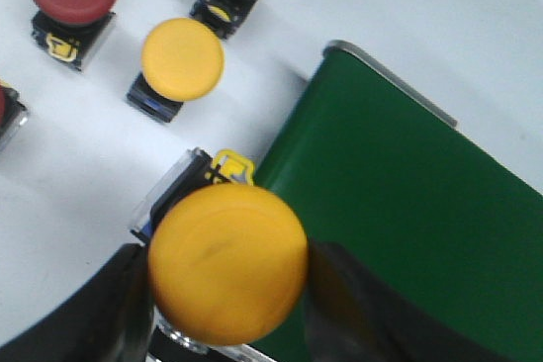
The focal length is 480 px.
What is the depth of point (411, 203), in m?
0.252
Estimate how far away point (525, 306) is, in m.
0.269
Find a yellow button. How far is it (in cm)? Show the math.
Position in the image: (183, 56)
Opposite edges: (182, 18), (182, 101)
Size in the image = 101 - 18 = 83 px
True size: about 3.7 cm
Distance = focal length * true size / size in the image = 480 * 3.7 / 83 = 21.4 cm
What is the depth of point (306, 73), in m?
0.314
